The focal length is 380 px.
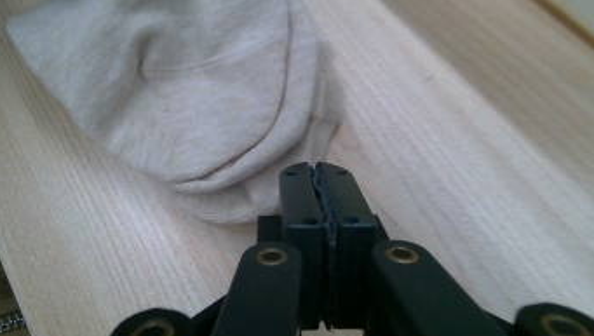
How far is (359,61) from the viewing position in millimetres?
144

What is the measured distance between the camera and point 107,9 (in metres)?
0.112

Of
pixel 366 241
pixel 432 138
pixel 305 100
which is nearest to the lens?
pixel 366 241

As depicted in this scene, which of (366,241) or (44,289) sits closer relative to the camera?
(366,241)

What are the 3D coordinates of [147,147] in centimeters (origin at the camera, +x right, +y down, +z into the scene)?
(-4.8, -0.7, 11.9)

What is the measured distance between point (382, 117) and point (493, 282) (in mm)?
63

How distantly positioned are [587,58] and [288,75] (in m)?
0.110

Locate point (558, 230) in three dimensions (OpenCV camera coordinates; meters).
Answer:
(0.082, 0.020, 0.122)

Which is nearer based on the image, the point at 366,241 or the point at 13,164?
the point at 366,241

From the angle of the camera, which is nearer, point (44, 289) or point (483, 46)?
point (44, 289)

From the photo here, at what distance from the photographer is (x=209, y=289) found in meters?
0.119

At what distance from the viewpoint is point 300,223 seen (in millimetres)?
63

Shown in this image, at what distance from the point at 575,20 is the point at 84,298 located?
0.195 meters

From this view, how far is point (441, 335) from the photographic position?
4.5 cm

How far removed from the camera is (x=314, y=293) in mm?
66

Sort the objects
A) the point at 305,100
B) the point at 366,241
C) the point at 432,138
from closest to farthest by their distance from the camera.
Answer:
1. the point at 366,241
2. the point at 305,100
3. the point at 432,138

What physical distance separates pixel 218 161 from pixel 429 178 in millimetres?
70

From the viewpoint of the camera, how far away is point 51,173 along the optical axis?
133mm

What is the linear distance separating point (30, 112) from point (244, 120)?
9.1 cm

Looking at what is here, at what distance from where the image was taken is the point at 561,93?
13.7 centimetres

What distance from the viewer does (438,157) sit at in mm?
131

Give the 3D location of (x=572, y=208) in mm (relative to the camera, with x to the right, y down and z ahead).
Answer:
(87, 13, 124)

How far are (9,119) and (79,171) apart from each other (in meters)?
0.039
